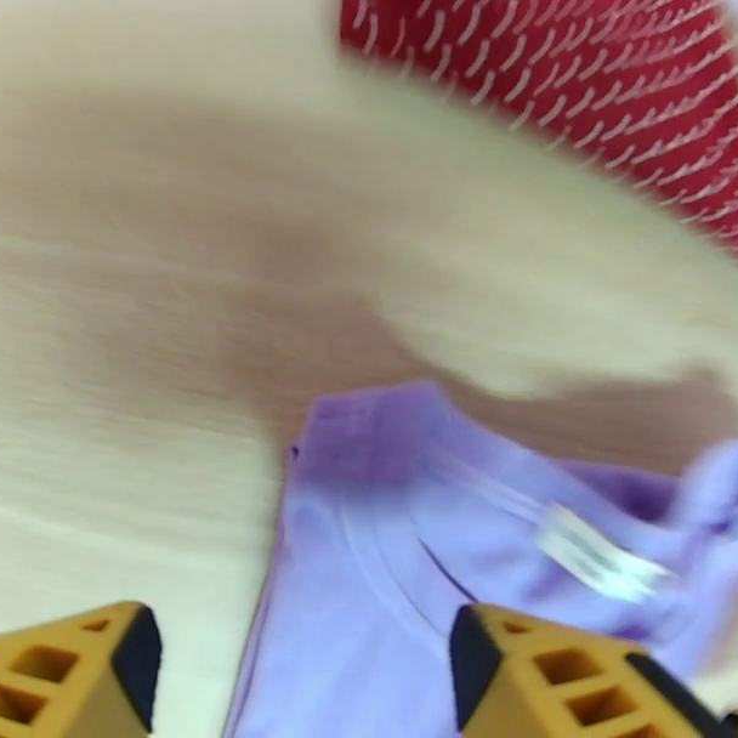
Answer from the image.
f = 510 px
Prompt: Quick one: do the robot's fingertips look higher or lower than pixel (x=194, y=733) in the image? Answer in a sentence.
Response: The robot's fingertips are higher in the image.

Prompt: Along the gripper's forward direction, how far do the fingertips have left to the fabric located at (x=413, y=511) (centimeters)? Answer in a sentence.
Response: The approach depth from the fingertips to the fabric located at (x=413, y=511) is about 6.4 cm.

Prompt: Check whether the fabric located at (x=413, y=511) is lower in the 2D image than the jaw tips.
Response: No.

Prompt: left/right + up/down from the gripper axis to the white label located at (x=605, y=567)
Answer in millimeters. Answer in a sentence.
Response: The sideways and vertical offset from the gripper's axis to the white label located at (x=605, y=567) is 110 mm to the right and 45 mm down.

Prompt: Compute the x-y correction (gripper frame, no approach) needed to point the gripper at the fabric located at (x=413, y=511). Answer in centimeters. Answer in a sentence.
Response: Aligning the claw with the fabric located at (x=413, y=511) in the gripper's own frame takes 3.5 cm to the right and 2.7 cm down.

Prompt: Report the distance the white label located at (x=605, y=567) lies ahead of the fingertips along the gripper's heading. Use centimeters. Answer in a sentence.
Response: Only counting the approach direction, the white label located at (x=605, y=567) is forward of the fingertip plane by 4.4 cm.

